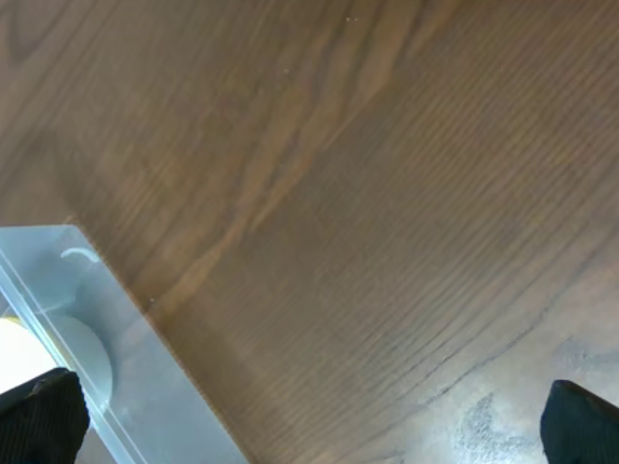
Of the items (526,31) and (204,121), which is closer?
(526,31)

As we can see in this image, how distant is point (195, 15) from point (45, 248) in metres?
0.22

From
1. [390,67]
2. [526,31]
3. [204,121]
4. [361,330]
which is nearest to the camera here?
[526,31]

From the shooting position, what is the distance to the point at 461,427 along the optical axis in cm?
29.8

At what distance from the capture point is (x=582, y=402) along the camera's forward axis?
80mm

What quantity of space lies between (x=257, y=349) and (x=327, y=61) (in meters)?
0.20

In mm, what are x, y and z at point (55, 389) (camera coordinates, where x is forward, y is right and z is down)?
(89, -48, 30)

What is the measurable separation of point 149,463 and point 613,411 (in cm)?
40.2

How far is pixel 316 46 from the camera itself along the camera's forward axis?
1.004 ft

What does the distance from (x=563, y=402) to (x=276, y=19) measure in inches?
11.50

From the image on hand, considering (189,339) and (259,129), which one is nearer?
(259,129)

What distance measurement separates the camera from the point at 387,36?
289 millimetres

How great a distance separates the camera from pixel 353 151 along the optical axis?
305mm

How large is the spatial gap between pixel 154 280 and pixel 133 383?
0.299 ft

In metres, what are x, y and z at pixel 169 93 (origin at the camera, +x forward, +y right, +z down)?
(0.351, -0.103, -0.101)

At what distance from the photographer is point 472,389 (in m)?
0.29

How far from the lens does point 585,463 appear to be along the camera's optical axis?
7.9 cm

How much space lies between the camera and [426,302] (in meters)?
0.30

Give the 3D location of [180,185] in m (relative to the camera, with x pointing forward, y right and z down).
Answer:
(0.355, -0.095, -0.034)

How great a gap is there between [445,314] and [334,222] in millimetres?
90

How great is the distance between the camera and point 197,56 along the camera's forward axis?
0.34m

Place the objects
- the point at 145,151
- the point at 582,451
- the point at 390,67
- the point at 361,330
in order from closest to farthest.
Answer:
the point at 582,451
the point at 390,67
the point at 361,330
the point at 145,151

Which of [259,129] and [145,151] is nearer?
[259,129]
